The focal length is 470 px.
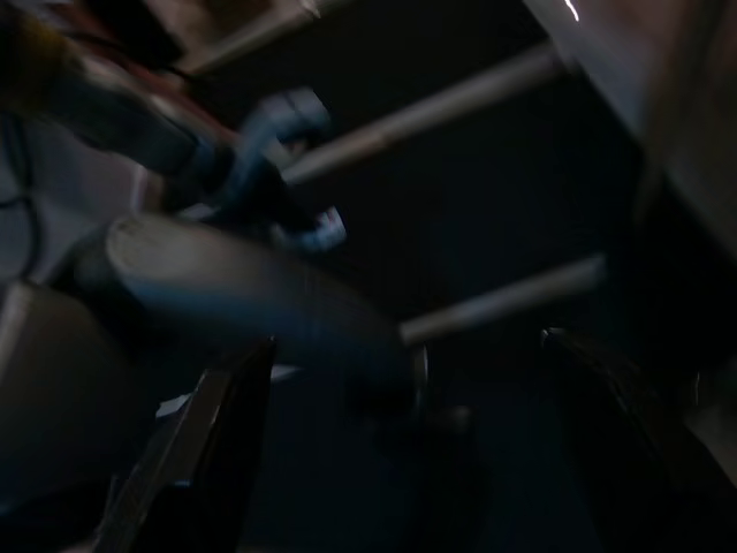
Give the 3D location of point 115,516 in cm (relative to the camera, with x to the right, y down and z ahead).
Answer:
(-3.5, 3.4, 6.4)

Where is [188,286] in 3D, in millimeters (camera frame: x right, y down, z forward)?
(-137, 11, 353)

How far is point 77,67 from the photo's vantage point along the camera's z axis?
0.336 metres

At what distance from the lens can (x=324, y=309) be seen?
0.432 metres

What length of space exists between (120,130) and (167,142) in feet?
0.115

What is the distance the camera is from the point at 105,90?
1.142 ft

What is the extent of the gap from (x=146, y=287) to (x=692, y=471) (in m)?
0.341

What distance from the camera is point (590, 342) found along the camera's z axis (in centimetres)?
9.6

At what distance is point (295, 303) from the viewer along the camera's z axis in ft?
1.346

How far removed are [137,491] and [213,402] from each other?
16 millimetres

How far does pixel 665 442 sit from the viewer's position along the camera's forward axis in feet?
0.226

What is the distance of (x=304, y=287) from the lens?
0.418 m

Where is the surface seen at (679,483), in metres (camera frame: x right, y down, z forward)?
(0.048, 0.033, 0.071)

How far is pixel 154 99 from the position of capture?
0.379 m

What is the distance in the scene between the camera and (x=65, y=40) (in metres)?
0.334
